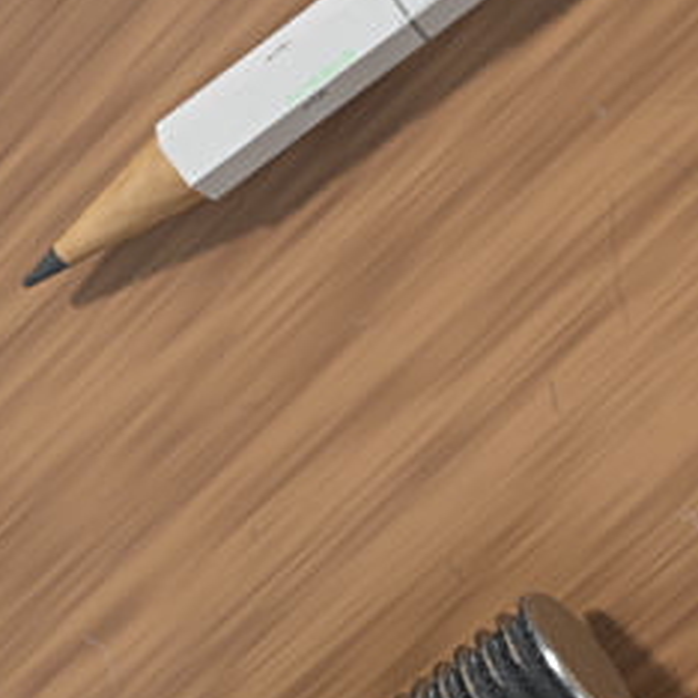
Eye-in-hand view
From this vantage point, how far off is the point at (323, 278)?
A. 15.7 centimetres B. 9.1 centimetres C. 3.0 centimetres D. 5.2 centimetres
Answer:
A.
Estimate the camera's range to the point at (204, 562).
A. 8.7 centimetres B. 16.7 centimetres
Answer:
B.
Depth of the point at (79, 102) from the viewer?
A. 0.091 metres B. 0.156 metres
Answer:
B.
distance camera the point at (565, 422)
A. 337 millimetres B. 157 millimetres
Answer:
B.
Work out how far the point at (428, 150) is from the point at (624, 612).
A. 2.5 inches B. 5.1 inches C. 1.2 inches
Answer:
A.
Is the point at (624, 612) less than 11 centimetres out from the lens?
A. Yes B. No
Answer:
B.
